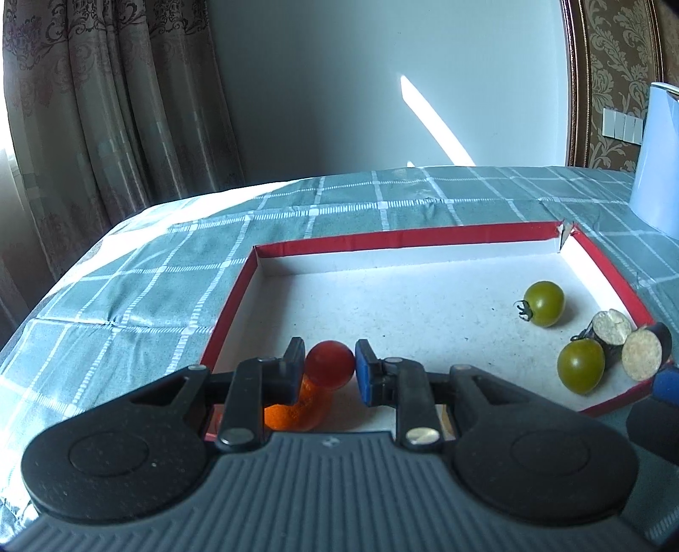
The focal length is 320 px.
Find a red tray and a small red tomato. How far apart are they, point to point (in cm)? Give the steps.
Red tray: pixel (403, 240), depth ~ 27.7 cm
Small red tomato: pixel (330, 370), depth ~ 13.4 cm
Difference across the image ~ 9.5 cm
Depth difference = 27.7 - 13.4 = 14.3 cm
Distance = sqrt(difference across the image**2 + depth difference**2) = sqrt(9.5**2 + 14.3**2) = 17.2 cm
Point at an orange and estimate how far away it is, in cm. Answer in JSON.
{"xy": [293, 414], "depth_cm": 14.6}
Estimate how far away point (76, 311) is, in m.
0.294
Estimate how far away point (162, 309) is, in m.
0.280
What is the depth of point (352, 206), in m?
0.413
